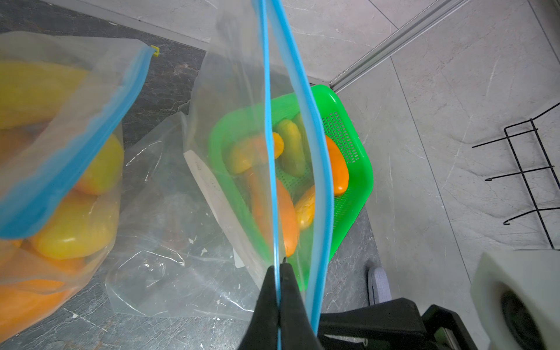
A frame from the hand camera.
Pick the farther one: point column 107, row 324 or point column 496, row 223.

Point column 496, row 223

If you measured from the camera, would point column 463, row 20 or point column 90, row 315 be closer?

Point column 90, row 315

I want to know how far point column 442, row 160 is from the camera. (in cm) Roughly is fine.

About 53 cm

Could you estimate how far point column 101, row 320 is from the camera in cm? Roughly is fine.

About 22 cm

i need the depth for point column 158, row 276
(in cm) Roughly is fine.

About 26 cm

